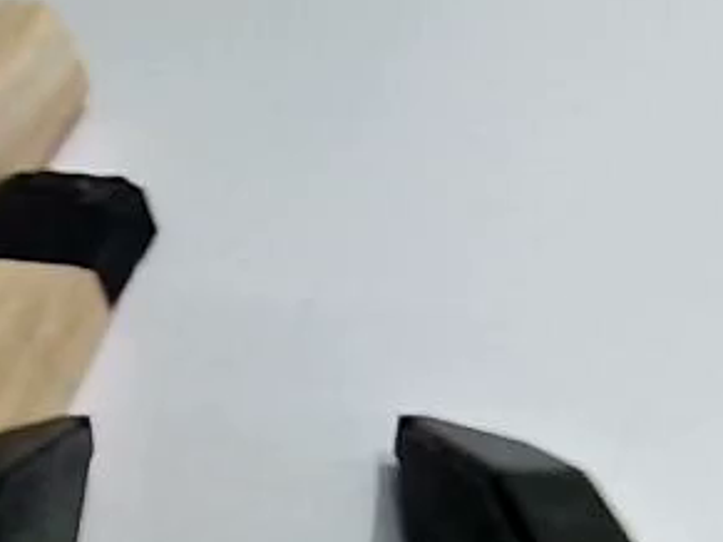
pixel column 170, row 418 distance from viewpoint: 100 mm
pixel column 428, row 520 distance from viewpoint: 87 mm
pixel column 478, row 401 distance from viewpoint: 105 mm
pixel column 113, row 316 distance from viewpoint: 115 mm
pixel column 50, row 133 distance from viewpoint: 145 mm
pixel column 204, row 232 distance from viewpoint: 131 mm
